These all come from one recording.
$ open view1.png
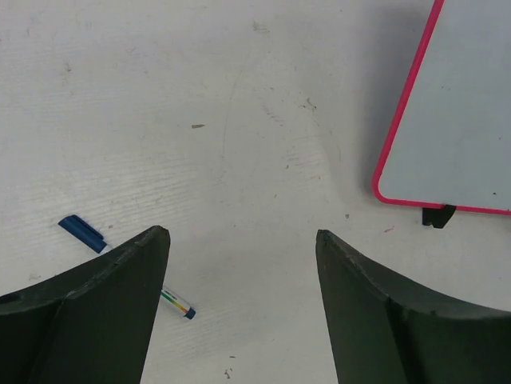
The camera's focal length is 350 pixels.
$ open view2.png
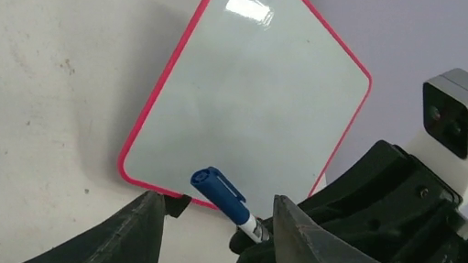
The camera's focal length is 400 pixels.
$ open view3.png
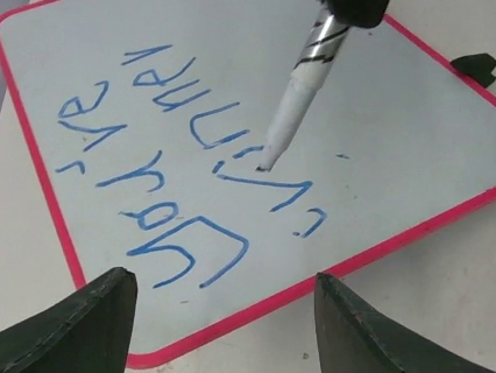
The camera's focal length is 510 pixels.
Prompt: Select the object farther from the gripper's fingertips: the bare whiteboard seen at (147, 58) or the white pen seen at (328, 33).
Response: the bare whiteboard

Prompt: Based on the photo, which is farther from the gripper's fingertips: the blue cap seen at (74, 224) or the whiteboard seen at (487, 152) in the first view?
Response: the whiteboard

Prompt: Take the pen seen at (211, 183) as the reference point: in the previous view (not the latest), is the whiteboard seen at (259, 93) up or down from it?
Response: up

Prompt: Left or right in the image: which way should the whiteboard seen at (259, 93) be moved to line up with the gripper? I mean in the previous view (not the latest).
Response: left

